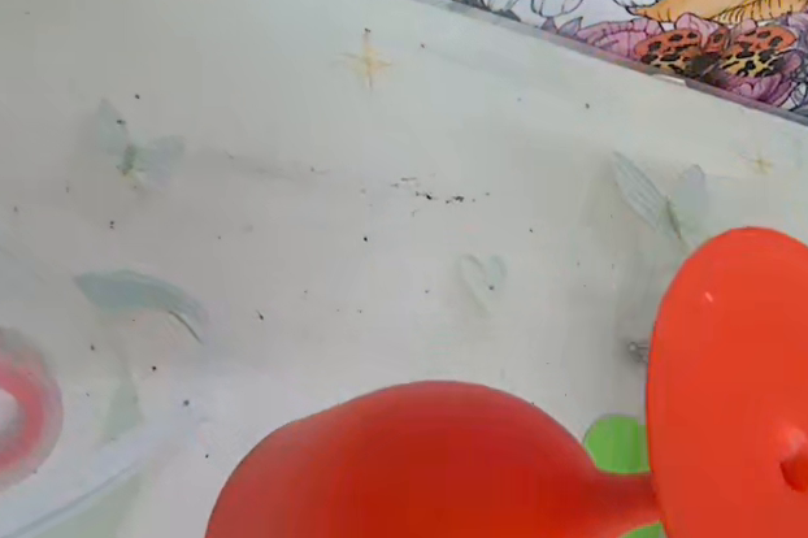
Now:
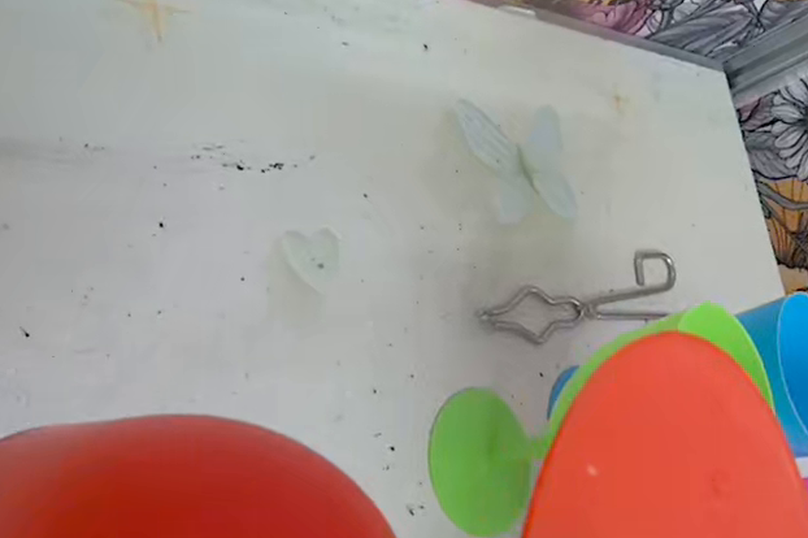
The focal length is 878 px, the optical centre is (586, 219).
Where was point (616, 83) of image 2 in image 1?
[760, 149]
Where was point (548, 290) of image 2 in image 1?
hidden
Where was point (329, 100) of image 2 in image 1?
[504, 146]
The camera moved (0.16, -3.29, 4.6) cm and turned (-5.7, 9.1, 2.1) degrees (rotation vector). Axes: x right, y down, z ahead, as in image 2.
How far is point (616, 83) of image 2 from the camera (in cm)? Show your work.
Match in image 1: (760, 149)
Lens distortion: small, but non-square pixels can throw off triangulation
Depth ≈ 72.3 cm
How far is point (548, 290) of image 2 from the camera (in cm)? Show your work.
Match in image 1: hidden, so can't triangulate
Depth ≈ 58.0 cm
